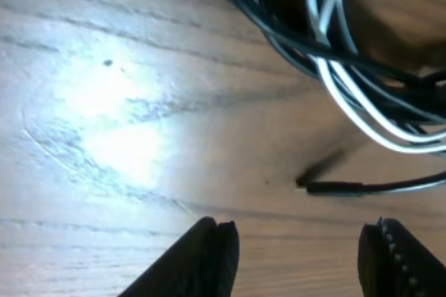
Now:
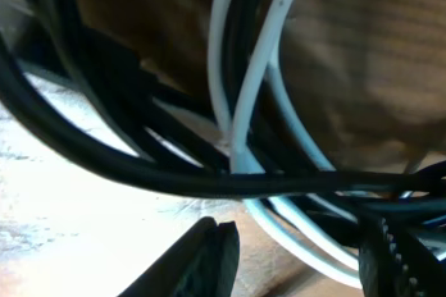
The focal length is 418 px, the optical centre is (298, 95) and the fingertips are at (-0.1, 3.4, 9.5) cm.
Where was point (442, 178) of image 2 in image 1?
[436, 82]
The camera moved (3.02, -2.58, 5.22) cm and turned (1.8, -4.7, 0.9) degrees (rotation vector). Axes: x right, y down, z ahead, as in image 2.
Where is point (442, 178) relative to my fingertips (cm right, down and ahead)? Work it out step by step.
Match in image 1: (436, 82)
Lens distortion: small
With the camera's turn undone = (436, 82) rotated by (-1.8, 4.7, -0.9) degrees = (475, 92)
Shift in y = 92 − 178 = -86 px
Pixels from centre = 92 − 95 = -3 px
Depth = (focal length × move down − pixels from centre × move ahead) / shift = (418 × (-2.58) − (-3) × 5.22) / (-86) = (-1078.44 − (-15.66)) / (-86) = -1062.78 / (-86) = 12.4 cm
Right of the camera = (x − centre x) × depth / focal length = (442 − 298) × 12.4 / 418 = 4.3 cm
Down from the camera = (y − centre y) × depth / focal length = (178 − 95) × 12.4 / 418 = 2.5 cm
From the fingertips = (right, down, depth) − fingertips = (4.3, 2.5, 12.4) − (-0.1, 3.4, 9.5) = (4.4, -0.9, 2.9) cm
If I closed now, would that point be between the fingertips? no
